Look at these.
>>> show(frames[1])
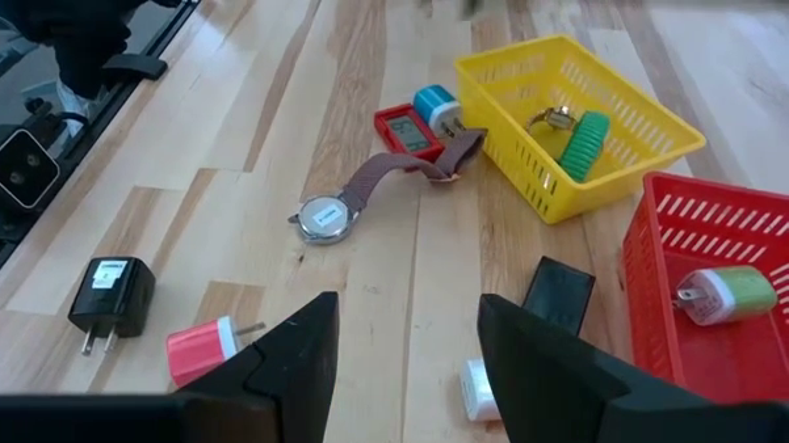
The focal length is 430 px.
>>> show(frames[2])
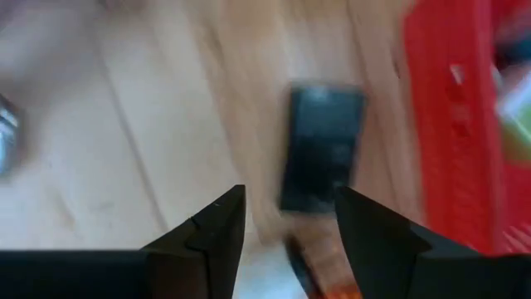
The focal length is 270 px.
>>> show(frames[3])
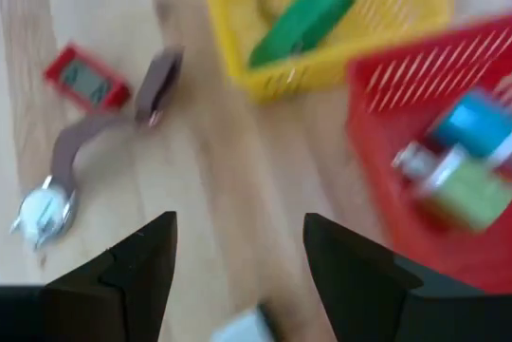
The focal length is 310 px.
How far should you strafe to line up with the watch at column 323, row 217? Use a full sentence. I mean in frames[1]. I need to move sideways to line up with the watch at column 323, row 217, and the move is 1.7in to the left.
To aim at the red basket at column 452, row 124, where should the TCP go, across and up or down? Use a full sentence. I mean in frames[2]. The sideways and vertical offset from the gripper's axis to the red basket at column 452, row 124 is 2.5in to the right and 1.1in up.
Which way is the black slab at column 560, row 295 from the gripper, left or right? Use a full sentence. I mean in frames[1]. The lateral correction needed for the black slab at column 560, row 295 is to the right.
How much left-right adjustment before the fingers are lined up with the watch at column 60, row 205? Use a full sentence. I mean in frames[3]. Measured sideways from the fingers, the position of the watch at column 60, row 205 is 4.5in to the left.
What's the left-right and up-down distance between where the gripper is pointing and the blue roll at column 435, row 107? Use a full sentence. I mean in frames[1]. You point straight at the blue roll at column 435, row 107 after moving 1.6in to the right and 1.3in up.
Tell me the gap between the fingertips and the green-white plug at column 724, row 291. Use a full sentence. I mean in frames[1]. The Euclidean distance from the gripper fingertips to the green-white plug at column 724, row 291 is 9.2in.
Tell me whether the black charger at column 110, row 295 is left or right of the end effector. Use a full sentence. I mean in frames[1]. To reach the black charger at column 110, row 295, the hand has to go left.
